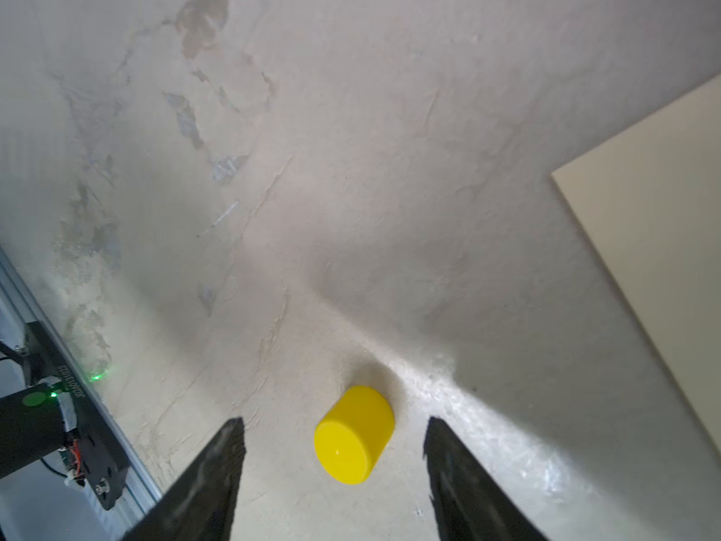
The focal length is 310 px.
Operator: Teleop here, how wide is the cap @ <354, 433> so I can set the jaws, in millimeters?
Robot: roughly 25 mm
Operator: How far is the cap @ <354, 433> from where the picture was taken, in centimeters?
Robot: roughly 10.9 cm
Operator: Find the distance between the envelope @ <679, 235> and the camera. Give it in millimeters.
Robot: roughly 78 mm
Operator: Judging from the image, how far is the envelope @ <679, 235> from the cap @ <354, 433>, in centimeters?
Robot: roughly 10.8 cm
